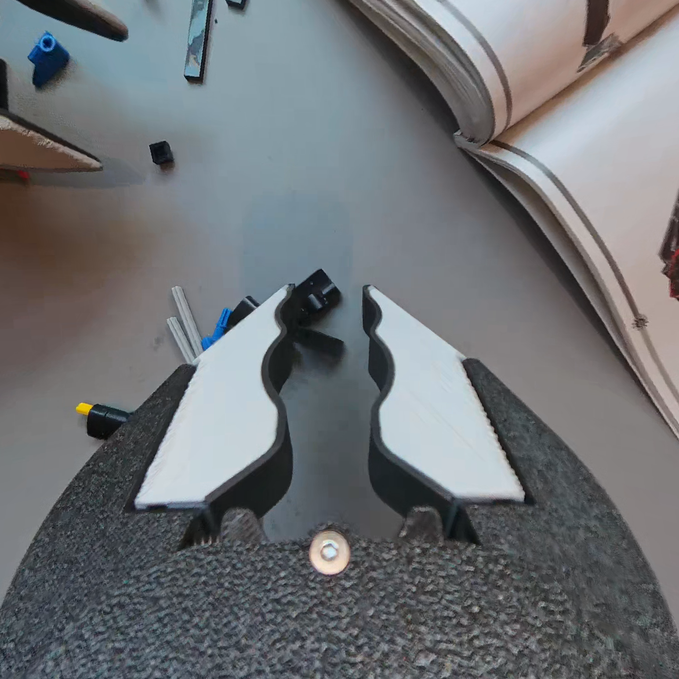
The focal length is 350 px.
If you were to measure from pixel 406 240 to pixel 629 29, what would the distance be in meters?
0.098

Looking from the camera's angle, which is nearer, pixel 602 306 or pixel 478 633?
pixel 478 633

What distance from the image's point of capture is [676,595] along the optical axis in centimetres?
15.5

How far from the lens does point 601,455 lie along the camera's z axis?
0.509 feet

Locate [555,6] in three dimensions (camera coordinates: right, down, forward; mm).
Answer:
(65, -100, 103)

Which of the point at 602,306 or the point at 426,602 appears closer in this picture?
the point at 426,602

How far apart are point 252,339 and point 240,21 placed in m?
0.156

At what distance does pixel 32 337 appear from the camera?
0.169 m

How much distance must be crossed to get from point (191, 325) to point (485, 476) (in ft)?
0.447

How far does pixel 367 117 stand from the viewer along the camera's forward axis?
0.154 m

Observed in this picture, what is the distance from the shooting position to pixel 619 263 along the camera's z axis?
0.126 metres

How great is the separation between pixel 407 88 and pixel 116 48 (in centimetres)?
13.8

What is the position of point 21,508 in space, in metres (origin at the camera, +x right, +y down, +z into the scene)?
(-0.155, 0.082, 0.173)

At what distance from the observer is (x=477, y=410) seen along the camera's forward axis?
0.268 feet

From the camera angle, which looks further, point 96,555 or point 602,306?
point 602,306

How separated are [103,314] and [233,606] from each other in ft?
0.529

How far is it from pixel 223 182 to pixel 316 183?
44mm

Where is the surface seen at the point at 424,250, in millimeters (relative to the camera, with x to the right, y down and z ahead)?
(38, -40, 156)

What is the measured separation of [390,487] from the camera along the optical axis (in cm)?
7.5

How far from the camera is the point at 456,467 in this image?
0.228 ft

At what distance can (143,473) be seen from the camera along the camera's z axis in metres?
0.067
